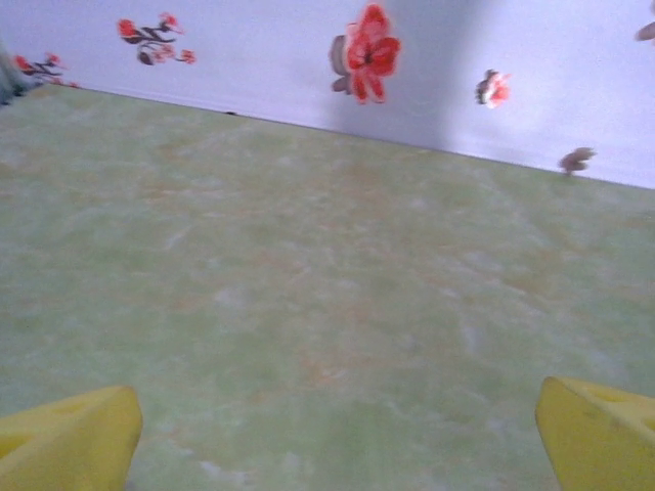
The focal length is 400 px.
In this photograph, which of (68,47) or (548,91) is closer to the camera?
(548,91)

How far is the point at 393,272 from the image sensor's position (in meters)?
0.408

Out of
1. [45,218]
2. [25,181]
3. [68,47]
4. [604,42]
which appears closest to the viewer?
[604,42]

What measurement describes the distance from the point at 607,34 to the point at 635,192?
205 mm

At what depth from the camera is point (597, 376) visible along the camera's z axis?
13.30 inches

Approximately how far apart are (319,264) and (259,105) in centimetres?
29.7

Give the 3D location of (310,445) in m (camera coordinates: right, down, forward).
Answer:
(-0.015, 0.149, 0.297)

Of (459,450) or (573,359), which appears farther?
(573,359)

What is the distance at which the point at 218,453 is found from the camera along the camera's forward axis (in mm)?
291

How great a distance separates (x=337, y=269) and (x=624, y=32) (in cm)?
38.0

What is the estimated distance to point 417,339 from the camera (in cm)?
35.9

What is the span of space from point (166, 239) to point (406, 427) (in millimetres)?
305

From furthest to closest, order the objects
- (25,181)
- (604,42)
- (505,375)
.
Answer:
(25,181) → (604,42) → (505,375)

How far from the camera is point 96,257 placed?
1.353ft

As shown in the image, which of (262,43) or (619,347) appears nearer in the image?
(619,347)

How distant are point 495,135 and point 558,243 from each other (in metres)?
0.166

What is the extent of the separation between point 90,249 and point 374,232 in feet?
1.000

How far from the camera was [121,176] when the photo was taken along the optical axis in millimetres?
500

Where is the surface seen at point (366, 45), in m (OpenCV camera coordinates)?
(0.044, -0.244, 0.482)

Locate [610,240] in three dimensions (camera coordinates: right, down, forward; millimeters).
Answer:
(316, -6, 445)

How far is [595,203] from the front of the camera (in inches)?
19.16

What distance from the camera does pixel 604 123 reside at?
1.536 ft

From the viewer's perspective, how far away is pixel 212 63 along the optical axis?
0.557 metres
